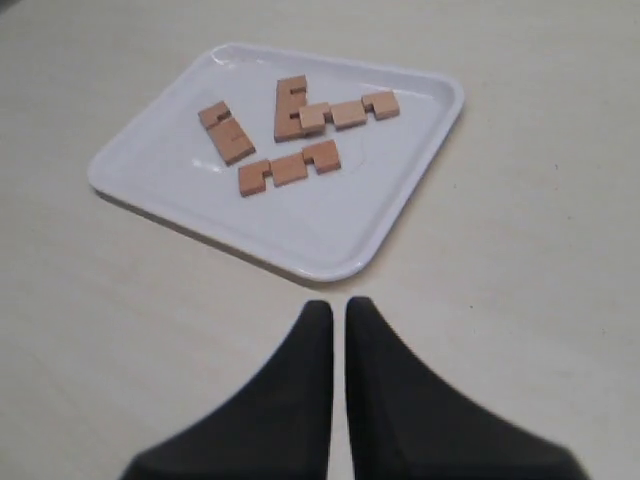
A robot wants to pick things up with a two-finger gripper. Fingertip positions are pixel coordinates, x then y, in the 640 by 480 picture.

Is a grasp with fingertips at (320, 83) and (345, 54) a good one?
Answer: Yes

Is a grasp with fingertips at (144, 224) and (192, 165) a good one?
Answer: No

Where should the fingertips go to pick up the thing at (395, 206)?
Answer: [[179, 245], [209, 210]]

